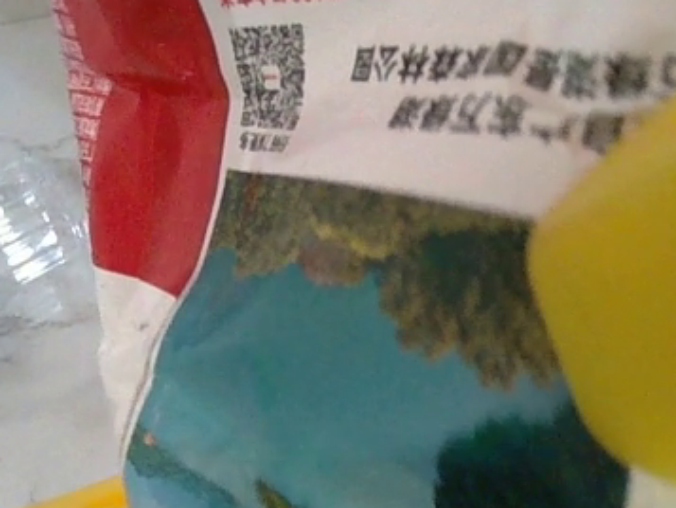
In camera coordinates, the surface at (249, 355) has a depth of 63 mm.
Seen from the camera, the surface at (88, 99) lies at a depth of 86 mm.
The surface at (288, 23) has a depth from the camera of 65 mm.
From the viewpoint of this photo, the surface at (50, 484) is 350 mm away.
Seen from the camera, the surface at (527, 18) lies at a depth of 52 mm.
